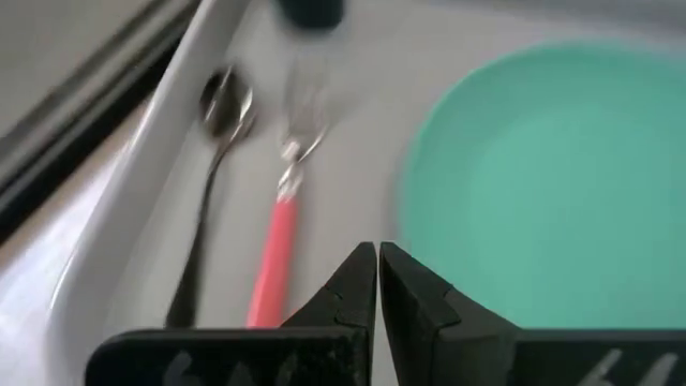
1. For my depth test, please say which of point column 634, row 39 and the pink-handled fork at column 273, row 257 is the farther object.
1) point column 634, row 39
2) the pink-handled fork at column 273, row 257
1)
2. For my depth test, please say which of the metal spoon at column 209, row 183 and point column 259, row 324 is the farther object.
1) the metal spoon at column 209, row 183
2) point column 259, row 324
1)
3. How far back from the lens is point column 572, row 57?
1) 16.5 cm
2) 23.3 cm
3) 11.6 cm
2)
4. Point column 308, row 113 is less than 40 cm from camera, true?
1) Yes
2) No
1)
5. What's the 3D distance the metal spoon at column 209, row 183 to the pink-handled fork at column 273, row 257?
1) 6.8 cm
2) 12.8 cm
1)
